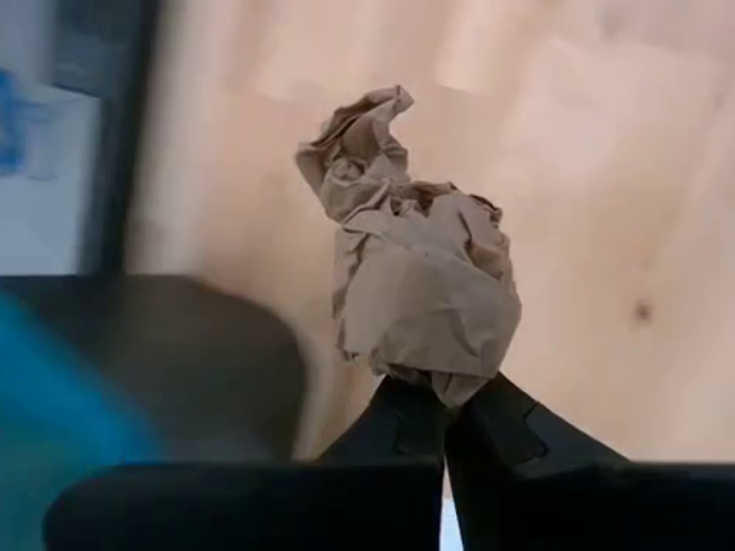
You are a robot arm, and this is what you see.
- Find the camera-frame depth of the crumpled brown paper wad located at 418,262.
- approximately 7.9 centimeters
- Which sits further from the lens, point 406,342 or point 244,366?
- point 244,366
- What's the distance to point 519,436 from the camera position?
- approximately 6.3 centimeters
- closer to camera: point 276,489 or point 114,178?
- point 276,489
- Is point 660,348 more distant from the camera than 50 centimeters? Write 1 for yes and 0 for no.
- 0
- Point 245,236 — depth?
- approximately 32.8 centimeters
